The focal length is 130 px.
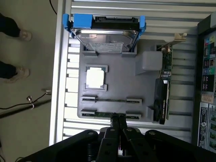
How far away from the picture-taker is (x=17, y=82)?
1.262 meters

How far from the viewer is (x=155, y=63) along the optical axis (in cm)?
19.3

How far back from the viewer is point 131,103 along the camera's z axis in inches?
12.94

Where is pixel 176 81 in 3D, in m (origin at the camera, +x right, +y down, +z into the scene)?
(0.175, -0.003, 0.335)

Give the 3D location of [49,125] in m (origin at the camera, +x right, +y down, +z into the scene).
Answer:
(-0.547, 0.397, 1.231)

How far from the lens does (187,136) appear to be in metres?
0.330

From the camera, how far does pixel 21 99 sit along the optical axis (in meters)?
1.259

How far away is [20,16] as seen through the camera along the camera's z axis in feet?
4.176

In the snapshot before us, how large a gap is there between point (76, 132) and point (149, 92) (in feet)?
0.703

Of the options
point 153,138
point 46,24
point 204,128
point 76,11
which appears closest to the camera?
point 153,138

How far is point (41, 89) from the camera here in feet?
4.055

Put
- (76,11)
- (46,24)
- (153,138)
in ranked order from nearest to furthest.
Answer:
(153,138), (76,11), (46,24)

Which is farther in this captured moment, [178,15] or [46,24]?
[46,24]

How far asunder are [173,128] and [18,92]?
1380 millimetres

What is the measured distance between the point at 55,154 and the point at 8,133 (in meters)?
1.582

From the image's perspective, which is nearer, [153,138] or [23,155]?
[153,138]

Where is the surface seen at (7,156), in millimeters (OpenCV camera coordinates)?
(-971, 714, 1272)

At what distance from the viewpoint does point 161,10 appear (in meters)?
0.336

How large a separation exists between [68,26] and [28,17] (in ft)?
4.598

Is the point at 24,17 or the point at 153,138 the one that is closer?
the point at 153,138

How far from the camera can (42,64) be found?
4.060 ft

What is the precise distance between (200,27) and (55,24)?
4.080 ft

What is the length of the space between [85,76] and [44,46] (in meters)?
1.100
